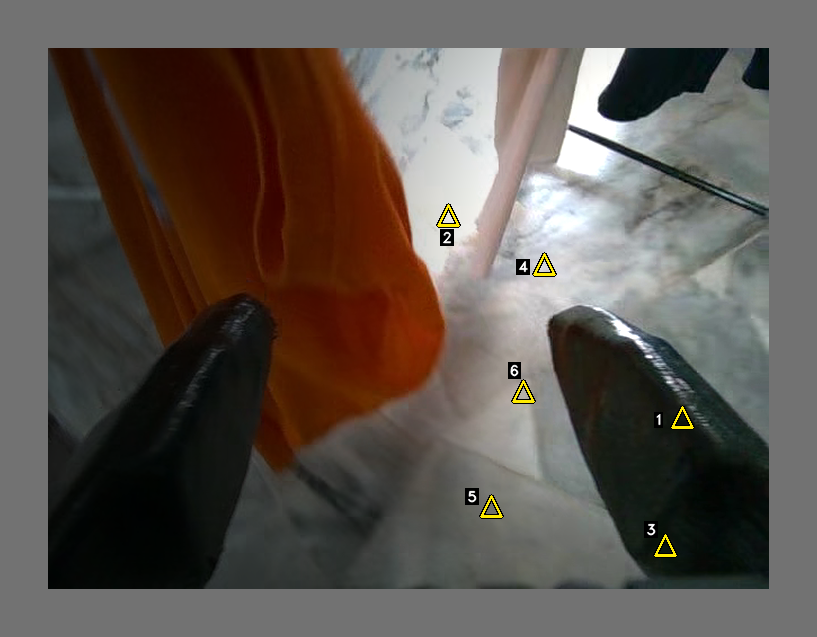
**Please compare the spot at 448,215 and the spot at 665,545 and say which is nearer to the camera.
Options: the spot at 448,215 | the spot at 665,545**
the spot at 665,545

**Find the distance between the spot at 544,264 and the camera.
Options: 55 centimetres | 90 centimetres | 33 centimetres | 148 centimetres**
90 centimetres

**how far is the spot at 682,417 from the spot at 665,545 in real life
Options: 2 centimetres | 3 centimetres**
2 centimetres

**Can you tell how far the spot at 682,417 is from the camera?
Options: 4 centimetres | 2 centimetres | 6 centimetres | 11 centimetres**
6 centimetres

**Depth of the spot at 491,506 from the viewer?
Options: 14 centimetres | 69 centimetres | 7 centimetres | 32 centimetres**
69 centimetres

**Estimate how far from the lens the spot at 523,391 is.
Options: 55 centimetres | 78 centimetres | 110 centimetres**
78 centimetres

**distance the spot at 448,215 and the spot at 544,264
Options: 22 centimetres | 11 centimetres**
22 centimetres

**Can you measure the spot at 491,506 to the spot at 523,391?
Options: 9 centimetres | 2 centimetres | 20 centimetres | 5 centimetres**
20 centimetres

